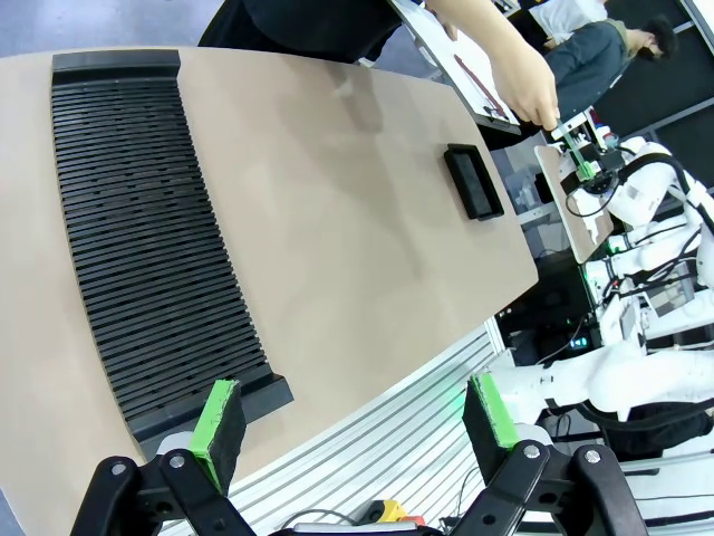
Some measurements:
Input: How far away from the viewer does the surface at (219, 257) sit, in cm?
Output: 45.3 centimetres
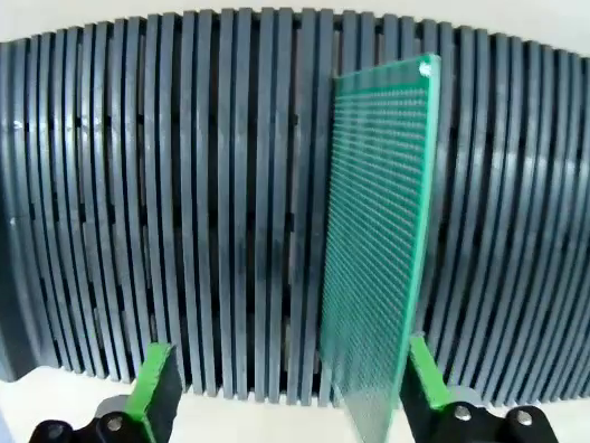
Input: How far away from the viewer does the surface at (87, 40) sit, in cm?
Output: 15.2 centimetres
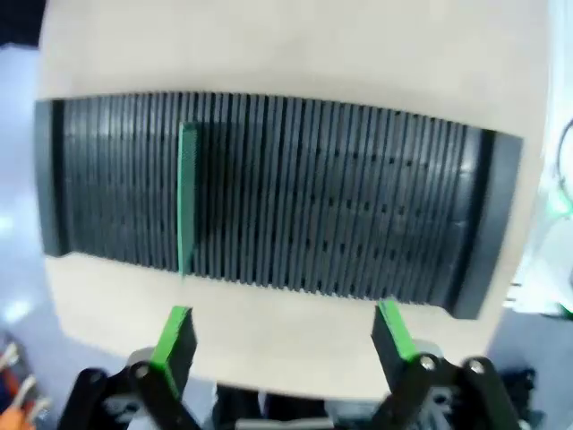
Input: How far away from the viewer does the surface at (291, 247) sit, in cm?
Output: 29.7 centimetres
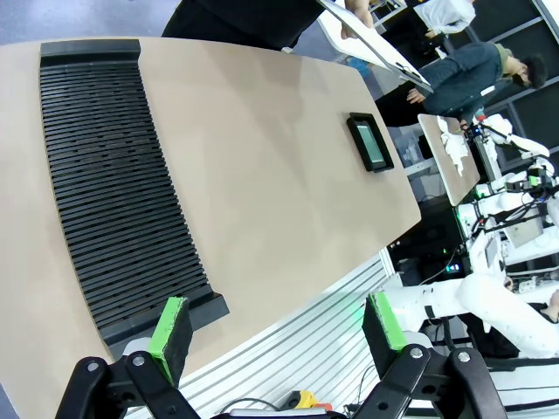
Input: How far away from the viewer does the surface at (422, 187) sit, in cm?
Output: 265.4 centimetres
